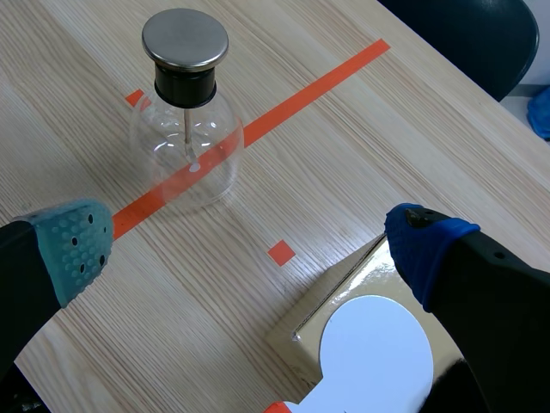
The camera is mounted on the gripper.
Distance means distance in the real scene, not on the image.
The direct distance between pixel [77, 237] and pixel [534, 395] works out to 11.0 cm.
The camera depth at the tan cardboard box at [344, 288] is 20.6 cm.
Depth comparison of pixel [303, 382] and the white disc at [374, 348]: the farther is pixel [303, 382].
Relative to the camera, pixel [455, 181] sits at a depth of 39.4 cm.
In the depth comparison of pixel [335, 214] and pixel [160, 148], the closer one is pixel [160, 148].
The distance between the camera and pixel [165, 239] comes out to 29.8 cm.
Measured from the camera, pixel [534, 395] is 6.1 cm away.
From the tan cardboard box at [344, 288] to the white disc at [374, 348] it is 3.8 cm.
